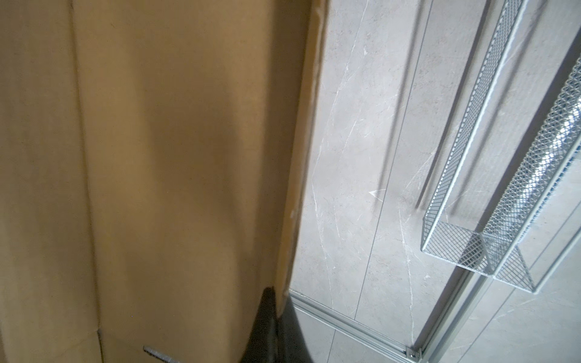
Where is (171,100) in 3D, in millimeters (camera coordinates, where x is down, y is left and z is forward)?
(-44, 61, 118)

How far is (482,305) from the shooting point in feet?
1.41

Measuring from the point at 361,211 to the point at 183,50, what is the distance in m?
0.46

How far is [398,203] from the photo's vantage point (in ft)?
1.41

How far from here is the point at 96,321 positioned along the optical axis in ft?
0.59

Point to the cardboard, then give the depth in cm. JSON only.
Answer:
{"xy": [157, 157], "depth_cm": 12.9}

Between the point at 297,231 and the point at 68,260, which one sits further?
the point at 68,260

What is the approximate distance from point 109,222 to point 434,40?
45.5 cm

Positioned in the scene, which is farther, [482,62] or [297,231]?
[482,62]

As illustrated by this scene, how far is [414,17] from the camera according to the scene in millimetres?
308

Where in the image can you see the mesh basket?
[452, 242]

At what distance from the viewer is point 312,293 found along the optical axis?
26.96 inches

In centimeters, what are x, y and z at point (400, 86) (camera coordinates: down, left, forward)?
(-15.3, -21.1, 34.8)

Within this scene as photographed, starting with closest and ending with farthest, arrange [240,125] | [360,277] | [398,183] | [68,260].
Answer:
1. [240,125]
2. [68,260]
3. [398,183]
4. [360,277]

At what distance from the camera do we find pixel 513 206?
317mm

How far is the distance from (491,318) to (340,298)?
333 millimetres

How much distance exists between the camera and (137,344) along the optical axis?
0.17m

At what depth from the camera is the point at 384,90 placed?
1.185 ft

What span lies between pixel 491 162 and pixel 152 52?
47.6 cm
